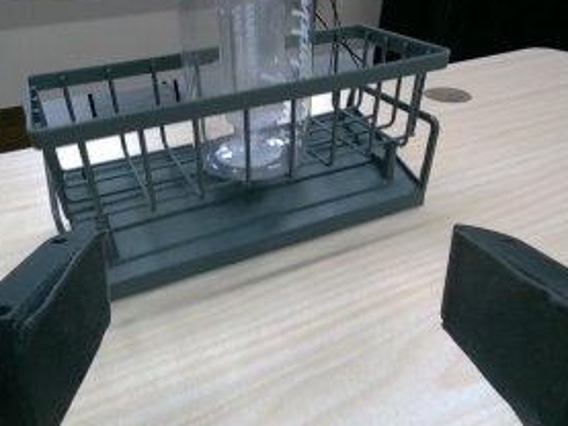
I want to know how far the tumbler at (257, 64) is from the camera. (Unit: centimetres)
22
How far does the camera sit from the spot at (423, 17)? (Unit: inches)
59
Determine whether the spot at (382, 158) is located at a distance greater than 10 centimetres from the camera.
yes
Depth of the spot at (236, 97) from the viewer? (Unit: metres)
0.21
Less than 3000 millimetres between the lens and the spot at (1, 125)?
yes
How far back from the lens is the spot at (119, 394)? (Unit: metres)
0.19
